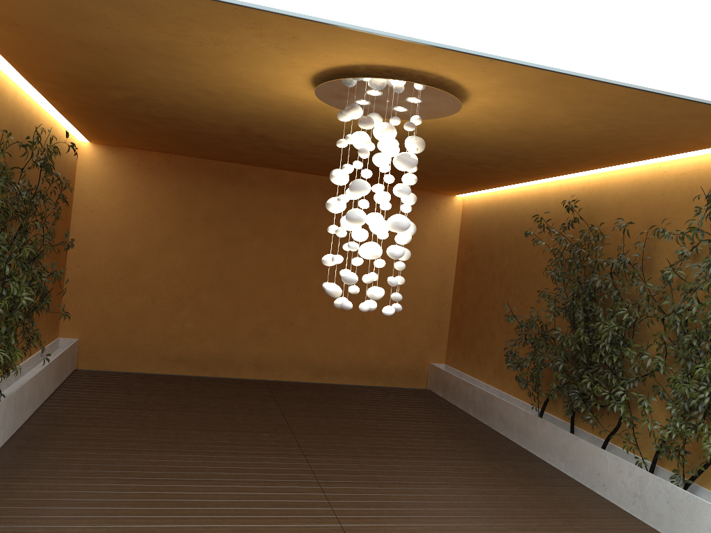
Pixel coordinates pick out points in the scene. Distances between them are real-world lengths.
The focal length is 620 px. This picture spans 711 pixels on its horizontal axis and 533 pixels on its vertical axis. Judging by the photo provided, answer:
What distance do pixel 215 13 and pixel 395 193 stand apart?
1.49 meters

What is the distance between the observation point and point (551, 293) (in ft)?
22.7

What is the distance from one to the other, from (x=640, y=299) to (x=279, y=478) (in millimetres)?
3413

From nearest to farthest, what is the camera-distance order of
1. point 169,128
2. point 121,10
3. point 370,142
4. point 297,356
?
point 121,10 < point 370,142 < point 169,128 < point 297,356

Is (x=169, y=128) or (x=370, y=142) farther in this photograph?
(x=169, y=128)

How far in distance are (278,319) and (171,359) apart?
1.55 metres

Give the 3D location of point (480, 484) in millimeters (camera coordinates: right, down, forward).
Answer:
(1081, 1894, 5342)

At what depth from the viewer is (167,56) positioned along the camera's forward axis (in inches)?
156

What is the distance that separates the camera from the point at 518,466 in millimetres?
5976

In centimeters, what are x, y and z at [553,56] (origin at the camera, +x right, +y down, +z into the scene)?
(110, -117, 343)

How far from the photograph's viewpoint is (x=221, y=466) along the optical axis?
508 cm

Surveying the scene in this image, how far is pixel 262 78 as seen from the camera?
13.9ft

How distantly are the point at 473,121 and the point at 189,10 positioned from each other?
240 centimetres

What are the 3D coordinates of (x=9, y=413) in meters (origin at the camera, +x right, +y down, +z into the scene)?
(-2.89, 1.22, 5.13)

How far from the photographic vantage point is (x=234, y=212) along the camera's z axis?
28.3 ft

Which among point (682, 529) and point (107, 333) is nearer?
point (682, 529)

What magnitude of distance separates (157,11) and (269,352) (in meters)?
6.16

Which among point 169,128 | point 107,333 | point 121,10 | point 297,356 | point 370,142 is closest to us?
point 121,10

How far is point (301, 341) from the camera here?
8917 mm

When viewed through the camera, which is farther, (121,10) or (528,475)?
(528,475)

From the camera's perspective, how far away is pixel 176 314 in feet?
27.8

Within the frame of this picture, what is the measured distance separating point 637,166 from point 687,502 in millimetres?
2949

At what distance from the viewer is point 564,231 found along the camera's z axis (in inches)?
268
